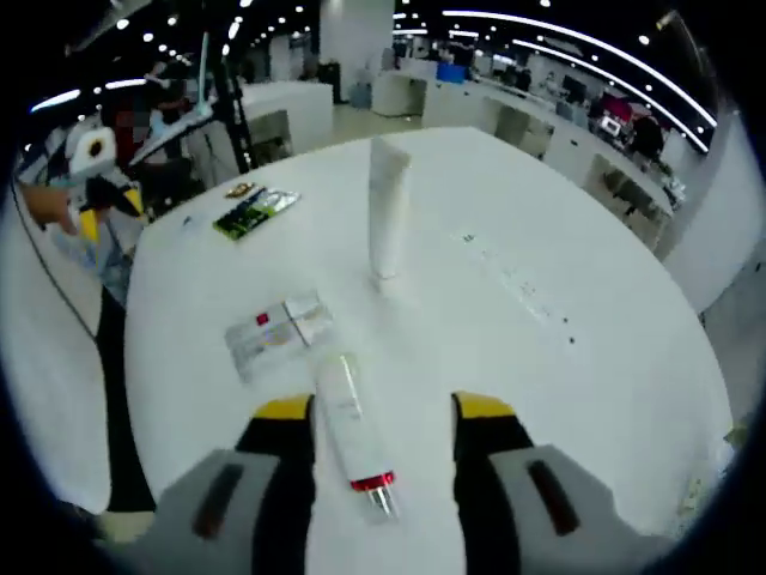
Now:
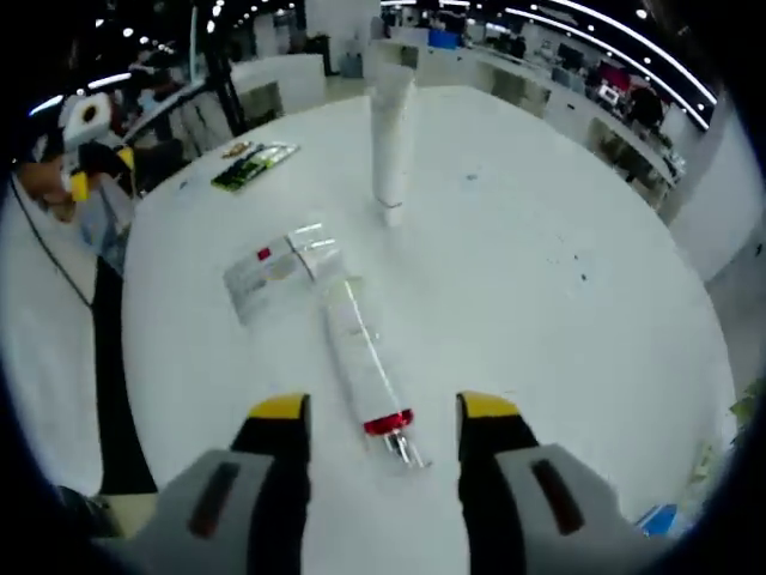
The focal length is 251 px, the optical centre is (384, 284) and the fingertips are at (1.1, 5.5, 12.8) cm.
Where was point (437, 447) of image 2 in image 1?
[416, 498]
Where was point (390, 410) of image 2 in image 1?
[375, 472]
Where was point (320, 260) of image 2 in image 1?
[316, 330]
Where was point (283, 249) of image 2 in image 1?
[280, 317]
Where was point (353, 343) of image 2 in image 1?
[345, 414]
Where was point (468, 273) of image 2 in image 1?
[456, 346]
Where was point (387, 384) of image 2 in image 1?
[373, 450]
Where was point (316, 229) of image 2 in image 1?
[313, 298]
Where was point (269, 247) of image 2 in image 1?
[268, 312]
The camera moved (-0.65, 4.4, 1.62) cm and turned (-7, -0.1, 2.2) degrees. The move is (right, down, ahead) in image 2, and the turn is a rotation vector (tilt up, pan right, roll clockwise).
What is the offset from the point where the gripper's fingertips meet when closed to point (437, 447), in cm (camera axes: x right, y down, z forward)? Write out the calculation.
In image 1: (416, 498)
Lens distortion: too large to triangulate
Estimated depth ≈ 17.2 cm
Right of the camera ≈ 4.4 cm
Down from the camera ≈ 13.4 cm
From the fingertips = (right, down, depth) - fingertips = (4.4, 13.4, 17.2) - (1.1, 5.5, 12.8) = (3.3, 7.9, 4.4) cm
If I closed now, would that point be between the fingertips? no
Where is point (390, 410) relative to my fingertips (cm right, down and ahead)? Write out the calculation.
In image 1: (375, 472)
Lens distortion: too large to triangulate
Estimated depth ≈ 15.7 cm
Right of the camera ≈ 0.4 cm
Down from the camera ≈ 8.6 cm
From the fingertips = (right, down, depth) - fingertips = (0.4, 8.6, 15.7) - (1.1, 5.5, 12.8) = (-0.7, 3.1, 2.9) cm
If I closed now, would that point be between the fingertips? no
